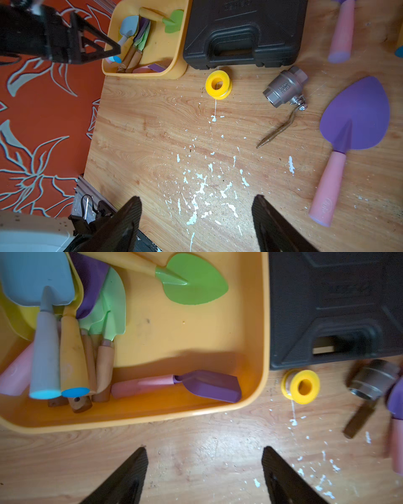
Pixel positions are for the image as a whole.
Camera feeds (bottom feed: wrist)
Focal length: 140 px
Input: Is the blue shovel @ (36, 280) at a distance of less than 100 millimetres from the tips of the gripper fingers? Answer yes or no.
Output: No.
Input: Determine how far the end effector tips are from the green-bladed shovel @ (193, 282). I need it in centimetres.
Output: 22.1 centimetres.
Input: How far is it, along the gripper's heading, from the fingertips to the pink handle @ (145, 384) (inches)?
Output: 4.8 inches.
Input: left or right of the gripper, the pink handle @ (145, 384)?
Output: Left.
